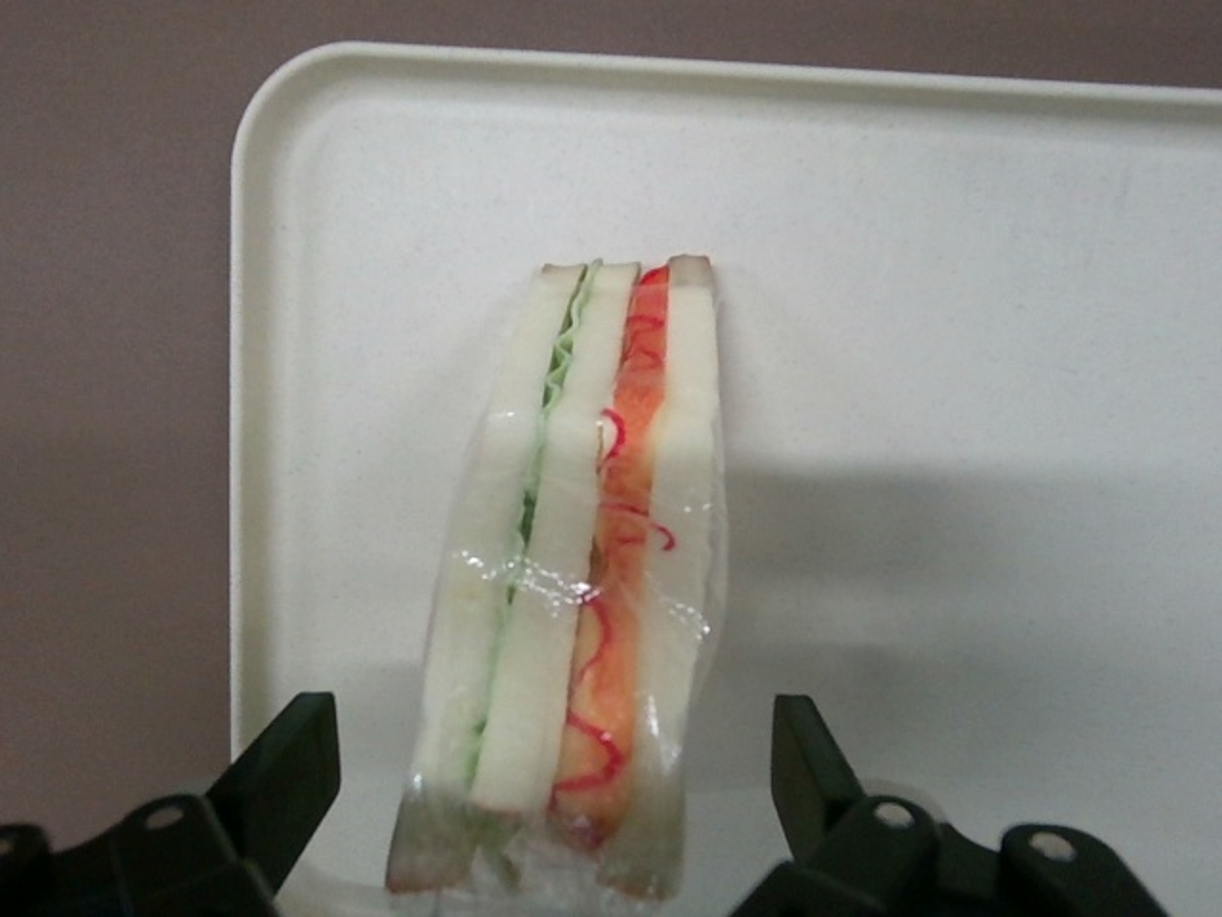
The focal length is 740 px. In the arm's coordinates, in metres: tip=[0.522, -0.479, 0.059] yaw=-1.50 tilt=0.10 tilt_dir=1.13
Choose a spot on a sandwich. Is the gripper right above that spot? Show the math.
Sandwich: at (575, 575)
Spot straight below the gripper: (561, 705)
Offset right in the image ≈ 0.006 m
Offset up in the image ≈ 0.035 m
Image right, in the arm's axes = (cos(yaw), sin(yaw)) = (cos(-1.50), sin(-1.50)) = (0.071, -0.997)
Image up, in the arm's axes = (-sin(yaw), cos(yaw)) = (0.997, 0.071)
Move = offset right × image right + offset up × image up = 0.006 × (0.071, -0.997) + 0.035 × (0.997, 0.071) = (0.035, -0.003) m
Goal = tip + move = (0.522, -0.479) + (0.035, -0.003) = (0.557, -0.482) m
Length of the move = √(0.035² + (-0.003)²) = 0.035 m
Lined up (within 0.02 m)? 0.035 ≥ 0.02, so no
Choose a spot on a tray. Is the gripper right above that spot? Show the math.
Tray: at (955, 287)
Spot straight below the gripper: (561, 705)
Offset right in the image ≈ 0.100 m
Offset up in the image ≈ 0.094 m
Image right, in the arm's axes = (cos(yaw), sin(yaw)) = (cos(-1.50), sin(-1.50)) = (0.071, -0.997)
Image up, in the arm's axes = (-sin(yaw), cos(yaw)) = (0.997, 0.071)
Move = offset right × image right + offset up × image up = 0.100 × (0.071, -0.997) + 0.094 × (0.997, 0.071) = (0.101, -0.093) m
Goal = tip + move = (0.522, -0.479) + (0.101, -0.093) = (0.623, -0.572) m
Length of the move = √(0.101² + (-0.093)²) = 0.137 m
Lined up (within 0.02 m)? 0.137 ≥ 0.02, so no
